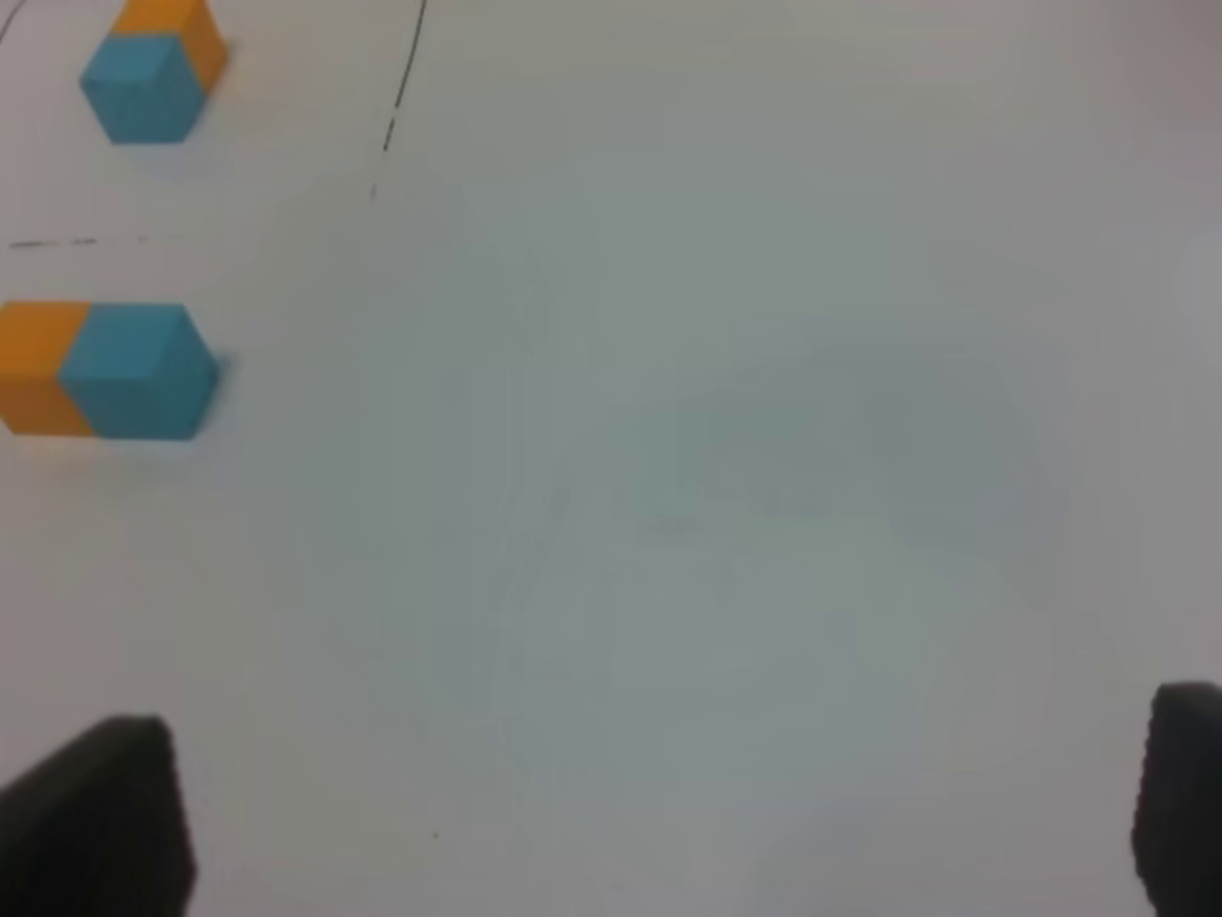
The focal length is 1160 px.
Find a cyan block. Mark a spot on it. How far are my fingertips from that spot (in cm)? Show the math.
Where the fingertips would meet: pixel (639, 749), depth ~ 12.0 cm
Cyan block: pixel (138, 371), depth ~ 44.3 cm
Forward = object depth - fingertip depth = 44.3 - 12.0 = 32.3 cm
Right of the fingertips ~ -18.2 cm
Down from the fingertips ~ -6.3 cm
Distance = sqrt(forward**2 + right**2 + down**2) = sqrt(32.3**2 + (-18.2)**2 + (-6.3)**2) = 37.6 cm
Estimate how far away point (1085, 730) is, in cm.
36.9
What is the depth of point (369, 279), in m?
0.518
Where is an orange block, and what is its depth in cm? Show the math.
Pixel: (41, 333)
Edges: (46, 302), (46, 434)
Span in the image = 434 - 302 = 132 px
True span ~ 5.3 cm
Distance from the camera = focal length * true span / span in the image = 1160 * 5.3 / 132 = 46.6 cm
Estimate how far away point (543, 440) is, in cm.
45.5
